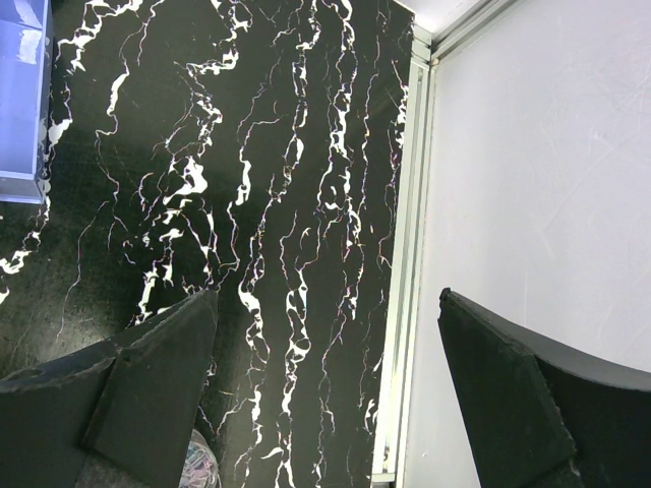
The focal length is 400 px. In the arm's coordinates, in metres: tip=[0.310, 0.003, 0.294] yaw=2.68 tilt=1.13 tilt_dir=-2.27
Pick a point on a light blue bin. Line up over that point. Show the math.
Light blue bin: pixel (25, 19)
Where the gripper would land: (199, 319)
Offset right in the image ≈ -0.169 m
Offset up in the image ≈ 0.261 m
Image right, in the arm's axes = (cos(yaw), sin(yaw)) = (cos(2.68), sin(2.68)) = (-0.895, 0.445)
Image up, in the arm's axes = (-sin(yaw), cos(yaw)) = (-0.445, -0.895)
Move = offset right × image right + offset up × image up = -0.169 × (-0.895, 0.445) + 0.261 × (-0.445, -0.895) = (0.035, -0.309) m
Target = tip + move = (0.310, 0.003) + (0.035, -0.309) = (0.345, -0.306) m
Distance to move = √(0.035² + (-0.309)²) = 0.311 m
Already lined up (within 0.02 m)? 0.311 ≥ 0.02, so no
